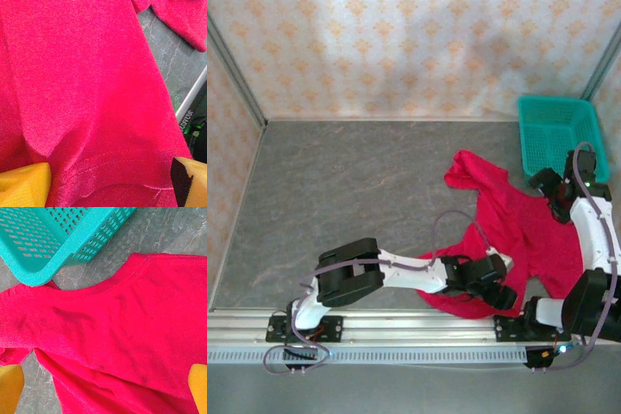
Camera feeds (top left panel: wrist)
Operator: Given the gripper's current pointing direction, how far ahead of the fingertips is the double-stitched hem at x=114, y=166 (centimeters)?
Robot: 1.3 cm
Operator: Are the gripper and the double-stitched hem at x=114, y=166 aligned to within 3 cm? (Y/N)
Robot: Y
